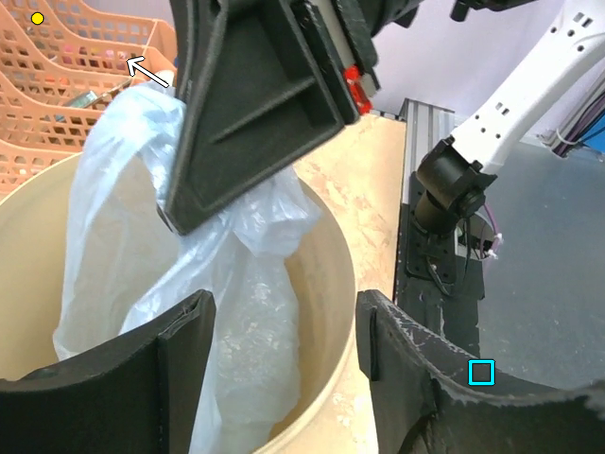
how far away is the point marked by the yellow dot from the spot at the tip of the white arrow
approx. 15cm
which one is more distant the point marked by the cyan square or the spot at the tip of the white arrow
the spot at the tip of the white arrow
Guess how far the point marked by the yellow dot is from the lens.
approx. 65cm
